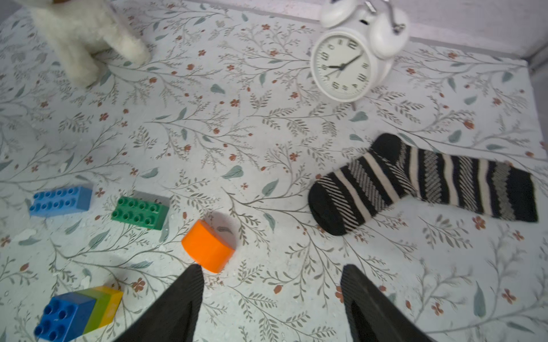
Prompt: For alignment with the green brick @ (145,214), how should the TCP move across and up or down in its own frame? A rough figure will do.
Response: 17 cm to the left; 8 cm down

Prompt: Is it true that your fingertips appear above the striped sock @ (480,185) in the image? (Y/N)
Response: N

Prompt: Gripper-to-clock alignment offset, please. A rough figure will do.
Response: 11 cm to the right; 10 cm up

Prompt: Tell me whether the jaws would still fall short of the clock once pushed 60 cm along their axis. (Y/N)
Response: N

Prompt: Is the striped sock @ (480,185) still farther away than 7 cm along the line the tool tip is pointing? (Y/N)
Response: Y

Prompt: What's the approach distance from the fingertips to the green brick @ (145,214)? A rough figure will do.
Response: ~14 cm

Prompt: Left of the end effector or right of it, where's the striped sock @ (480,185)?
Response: Right

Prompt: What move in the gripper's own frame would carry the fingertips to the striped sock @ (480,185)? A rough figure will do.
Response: 30 cm to the right; 6 cm down; 17 cm forward

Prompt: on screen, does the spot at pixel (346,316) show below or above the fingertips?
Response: Below

